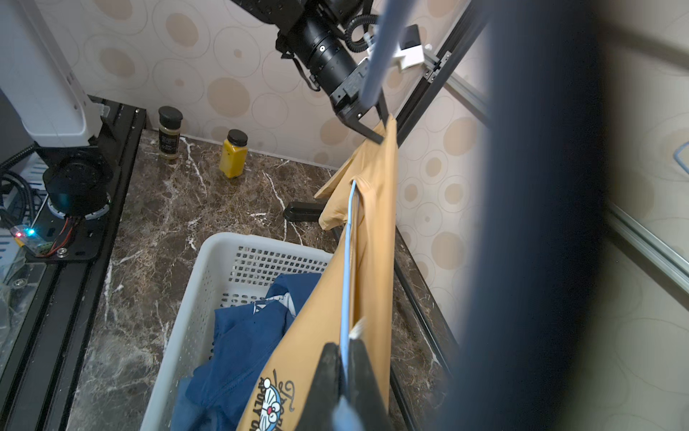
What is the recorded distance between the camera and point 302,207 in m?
0.60

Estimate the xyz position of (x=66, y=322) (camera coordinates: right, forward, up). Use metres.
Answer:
(-0.361, 0.312, -0.132)

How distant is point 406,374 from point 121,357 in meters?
0.49

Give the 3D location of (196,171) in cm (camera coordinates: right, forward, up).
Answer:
(-34.4, 56.4, 9.2)

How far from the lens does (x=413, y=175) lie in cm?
83.5

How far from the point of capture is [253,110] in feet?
2.26

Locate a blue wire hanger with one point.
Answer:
[347, 262]

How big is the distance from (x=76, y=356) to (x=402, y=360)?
526 millimetres

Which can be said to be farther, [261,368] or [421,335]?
[421,335]

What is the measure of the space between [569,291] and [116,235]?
85.2 cm

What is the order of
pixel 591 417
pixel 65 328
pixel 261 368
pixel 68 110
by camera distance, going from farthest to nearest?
pixel 591 417, pixel 65 328, pixel 68 110, pixel 261 368

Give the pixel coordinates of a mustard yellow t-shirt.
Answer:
(375,223)

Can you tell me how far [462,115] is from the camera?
70.1 cm

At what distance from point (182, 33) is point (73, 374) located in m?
0.59

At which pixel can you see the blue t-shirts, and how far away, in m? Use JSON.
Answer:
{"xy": [239, 336], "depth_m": 0.270}

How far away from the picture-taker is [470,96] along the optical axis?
2.157ft

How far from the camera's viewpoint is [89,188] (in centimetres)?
34.7

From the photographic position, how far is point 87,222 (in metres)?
0.38

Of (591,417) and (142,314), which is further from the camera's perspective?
(591,417)

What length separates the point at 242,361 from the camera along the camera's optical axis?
0.25 m
